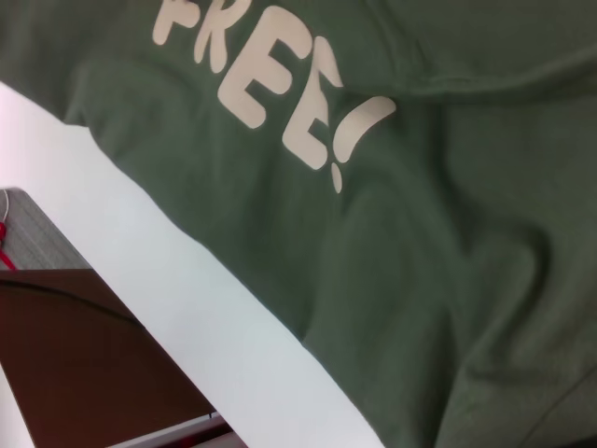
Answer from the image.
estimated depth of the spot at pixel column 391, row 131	23.7 cm
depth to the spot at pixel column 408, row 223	23.3 cm
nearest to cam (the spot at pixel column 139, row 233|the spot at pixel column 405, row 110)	the spot at pixel column 405, row 110
